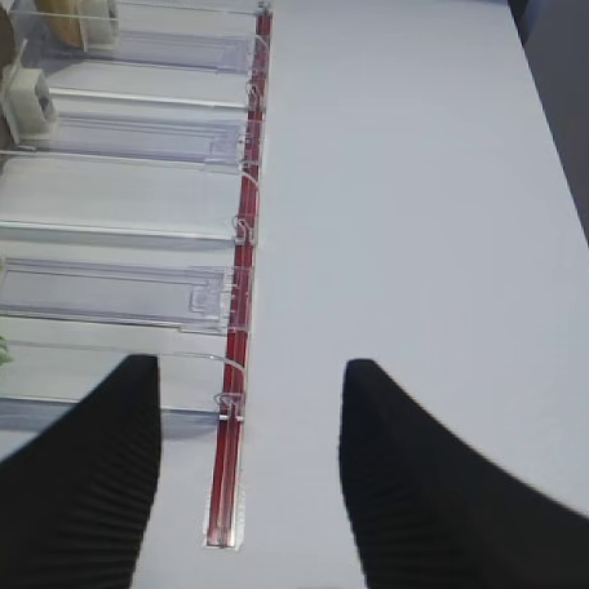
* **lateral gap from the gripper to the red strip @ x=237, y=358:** left: 1.0 cm
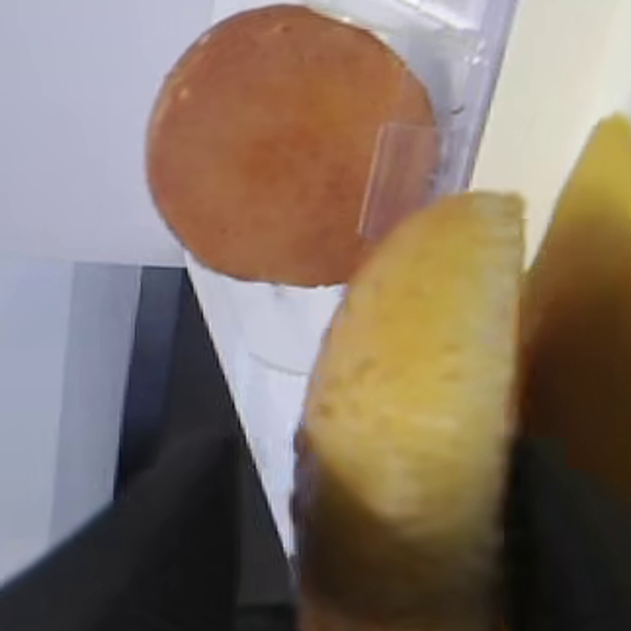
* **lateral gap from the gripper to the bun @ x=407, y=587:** right: 0.3 cm
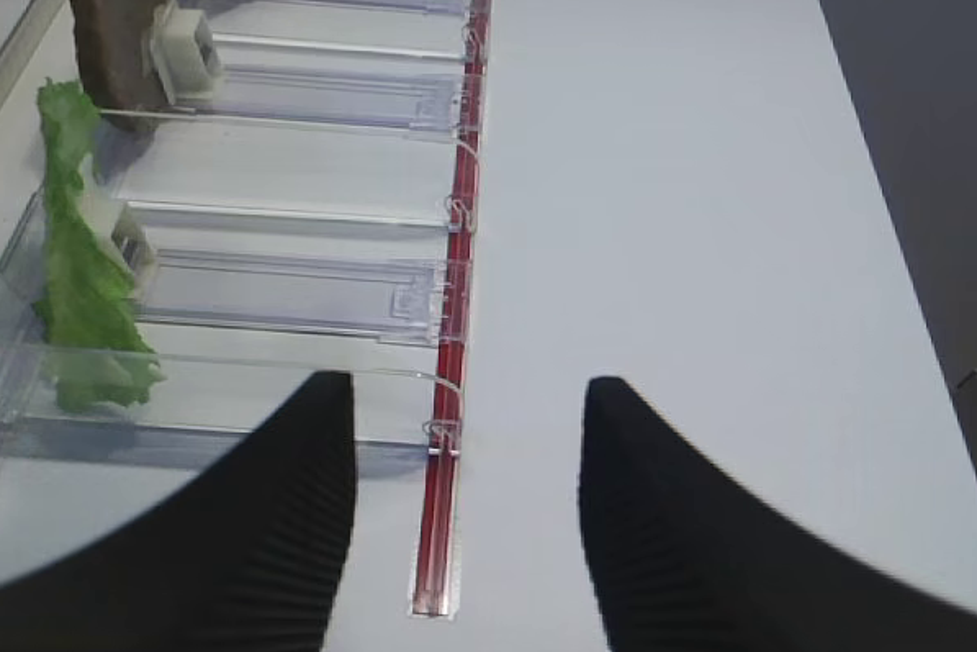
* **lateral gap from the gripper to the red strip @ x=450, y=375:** left: 1.0 cm
